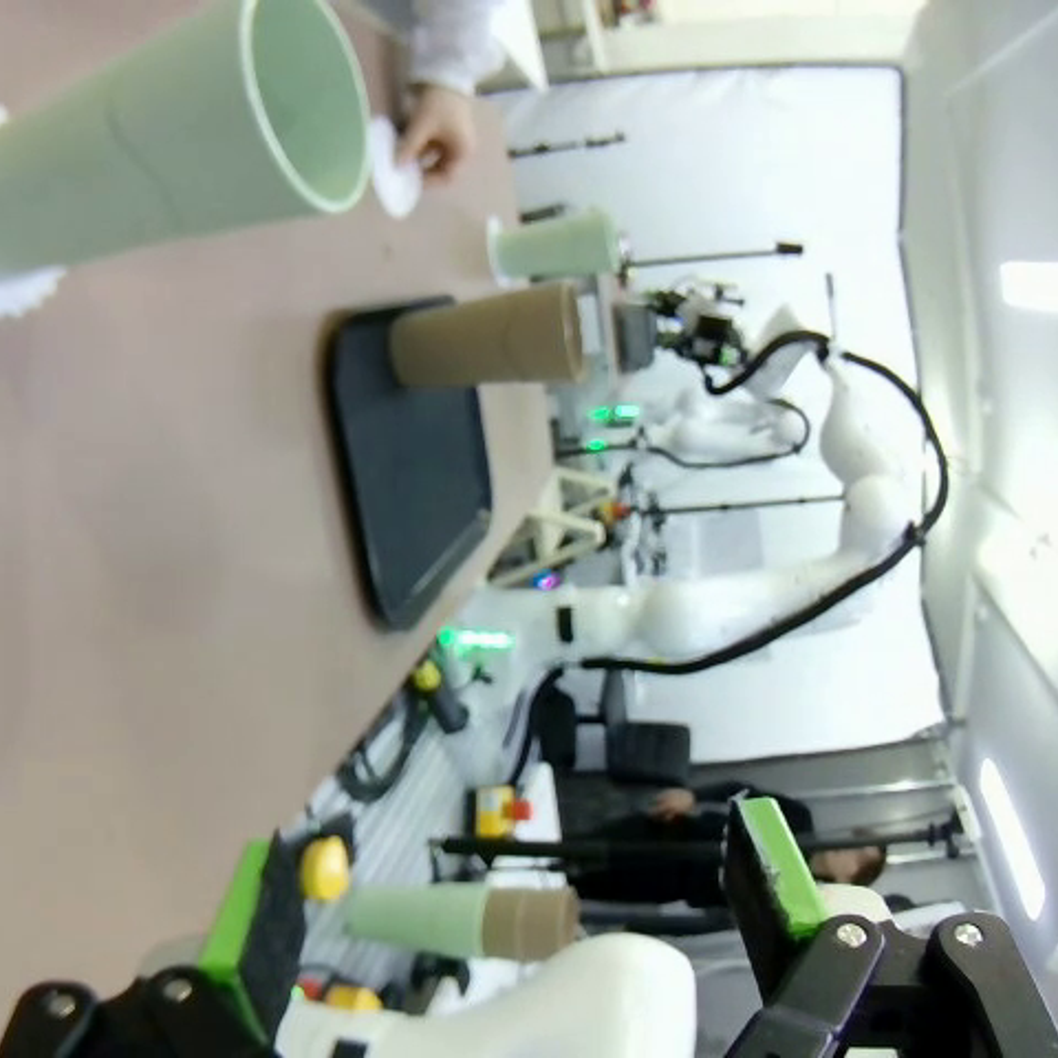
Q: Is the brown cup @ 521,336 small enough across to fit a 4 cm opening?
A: No.
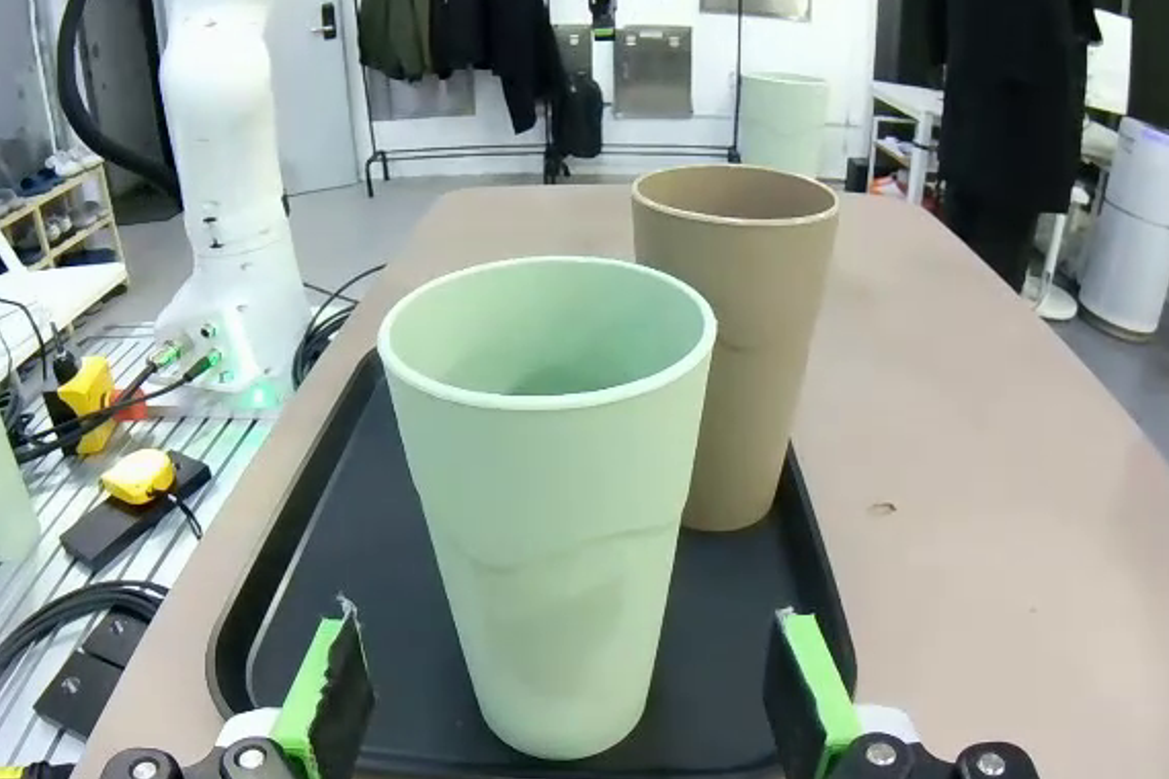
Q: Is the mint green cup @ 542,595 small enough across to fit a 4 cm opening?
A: No.
